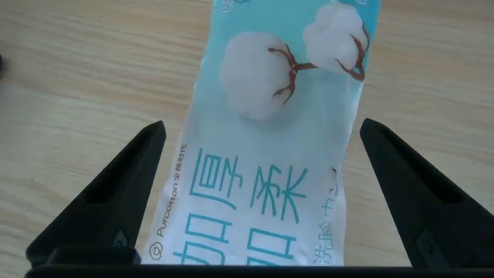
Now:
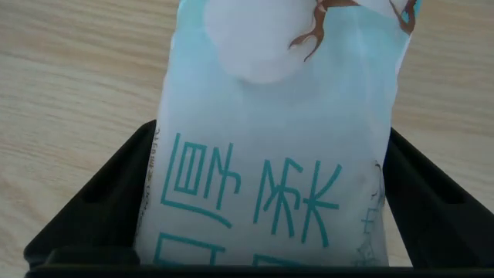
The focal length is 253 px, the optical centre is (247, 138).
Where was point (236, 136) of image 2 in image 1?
[239, 153]
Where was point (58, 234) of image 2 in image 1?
on the gripper
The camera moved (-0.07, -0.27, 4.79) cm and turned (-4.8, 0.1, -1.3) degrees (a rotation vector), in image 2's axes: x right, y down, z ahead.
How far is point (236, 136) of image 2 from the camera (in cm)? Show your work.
Match in image 1: (239, 153)
Lens distortion: small
Corrected for the turn = (239, 153) rotated by (4.8, -0.1, 1.3) degrees = (238, 132)
Parallax in y = 132 - 136 = -4 px, too small to triangulate
Depth ≈ 7.9 cm
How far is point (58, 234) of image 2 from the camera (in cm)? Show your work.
Match in image 1: it moves with the camera, so can't triangulate
Depth ≈ 6.4 cm
